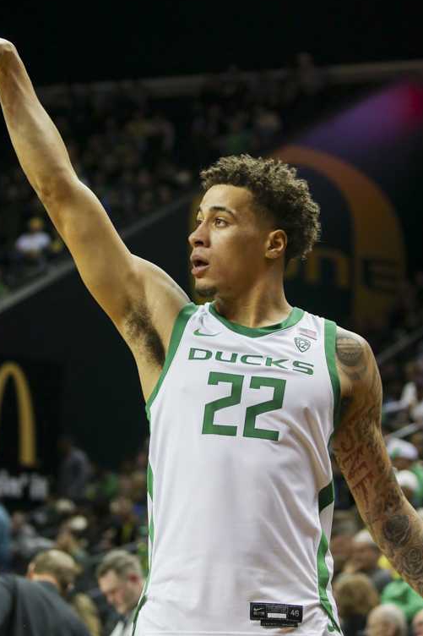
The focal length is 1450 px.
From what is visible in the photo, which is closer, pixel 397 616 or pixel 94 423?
pixel 397 616

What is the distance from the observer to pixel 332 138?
22.6 m

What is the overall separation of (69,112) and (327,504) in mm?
21838

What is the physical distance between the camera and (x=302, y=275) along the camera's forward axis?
22.4m

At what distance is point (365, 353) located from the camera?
146 inches

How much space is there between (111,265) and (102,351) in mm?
17140

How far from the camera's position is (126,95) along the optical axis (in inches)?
991

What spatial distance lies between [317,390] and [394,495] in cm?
45

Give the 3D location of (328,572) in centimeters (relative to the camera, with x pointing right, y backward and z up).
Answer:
(28, -347, -60)

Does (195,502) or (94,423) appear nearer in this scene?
(195,502)

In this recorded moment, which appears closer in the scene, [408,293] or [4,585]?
[4,585]

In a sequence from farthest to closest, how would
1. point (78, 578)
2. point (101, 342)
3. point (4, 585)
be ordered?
point (101, 342), point (78, 578), point (4, 585)

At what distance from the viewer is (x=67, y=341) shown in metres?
20.4

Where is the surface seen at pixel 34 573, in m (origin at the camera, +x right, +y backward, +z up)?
(-0.88, -7.27, -1.27)

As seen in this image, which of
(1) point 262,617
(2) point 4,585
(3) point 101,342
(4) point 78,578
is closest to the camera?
(1) point 262,617

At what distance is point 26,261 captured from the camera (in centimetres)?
2051

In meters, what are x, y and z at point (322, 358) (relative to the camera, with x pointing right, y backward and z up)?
(0.27, -3.58, -0.10)

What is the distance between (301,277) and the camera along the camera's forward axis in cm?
2236

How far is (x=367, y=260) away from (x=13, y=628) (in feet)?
55.4

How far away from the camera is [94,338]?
20603 millimetres

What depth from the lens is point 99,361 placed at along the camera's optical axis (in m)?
20.7

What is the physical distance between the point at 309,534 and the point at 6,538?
1273 cm

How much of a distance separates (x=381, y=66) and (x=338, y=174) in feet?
8.47
